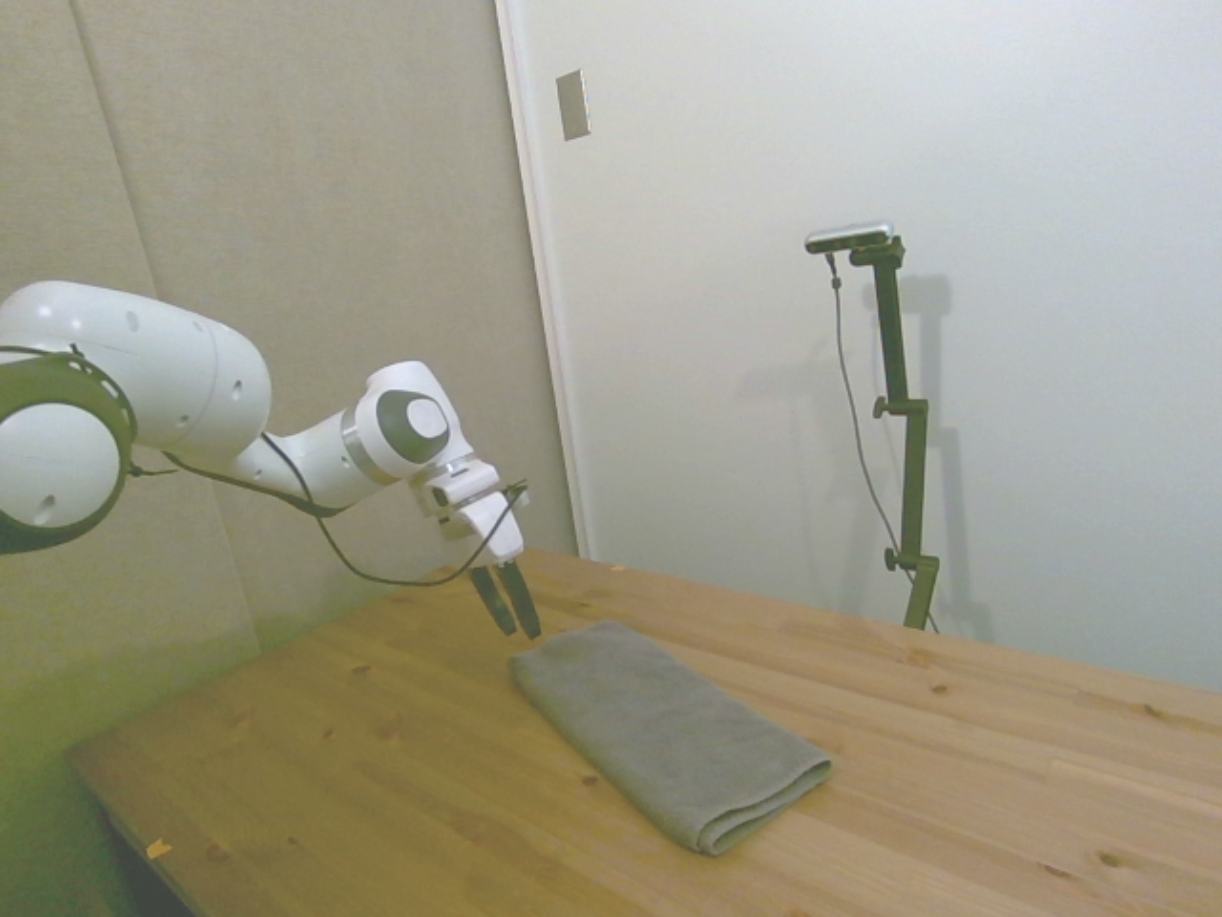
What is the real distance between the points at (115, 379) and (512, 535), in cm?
41.3
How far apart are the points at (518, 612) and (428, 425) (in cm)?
23.5
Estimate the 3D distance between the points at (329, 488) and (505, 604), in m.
0.272
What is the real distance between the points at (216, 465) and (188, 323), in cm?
14.7
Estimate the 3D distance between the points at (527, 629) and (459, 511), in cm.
16.1
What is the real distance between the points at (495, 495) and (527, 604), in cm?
13.5
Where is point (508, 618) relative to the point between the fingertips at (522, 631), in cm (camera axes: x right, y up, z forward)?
-2.1, 0.8, 3.6
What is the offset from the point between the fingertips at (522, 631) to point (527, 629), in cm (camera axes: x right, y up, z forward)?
1.2, 1.3, -4.6
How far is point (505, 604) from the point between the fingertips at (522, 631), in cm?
5.2
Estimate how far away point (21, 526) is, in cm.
40.6
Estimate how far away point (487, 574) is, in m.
0.944
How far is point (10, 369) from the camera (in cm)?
41.1
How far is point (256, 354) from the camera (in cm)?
60.8
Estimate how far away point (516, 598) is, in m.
0.857
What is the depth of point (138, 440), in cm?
55.0
